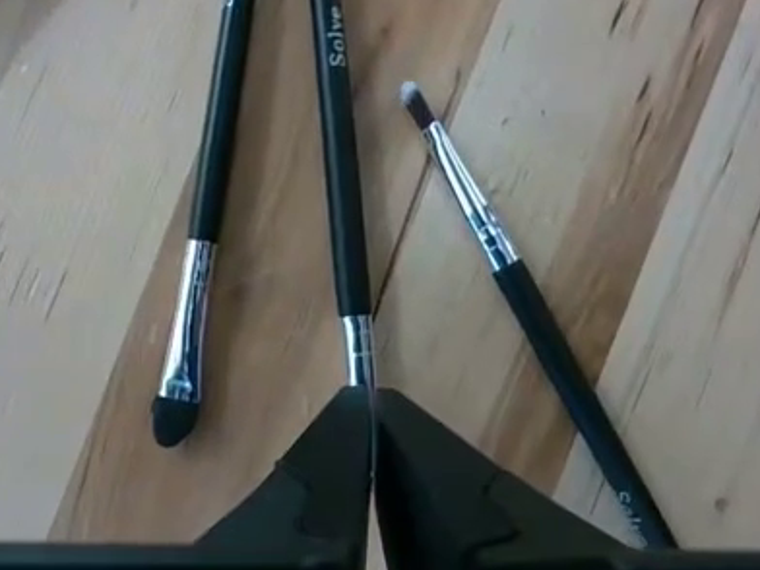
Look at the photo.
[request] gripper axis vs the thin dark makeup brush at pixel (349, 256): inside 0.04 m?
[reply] yes
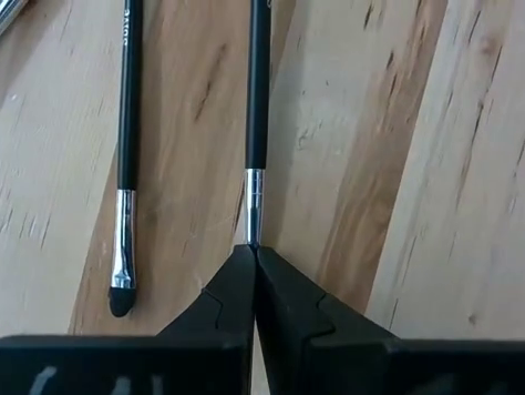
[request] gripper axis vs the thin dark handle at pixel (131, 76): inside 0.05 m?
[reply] no
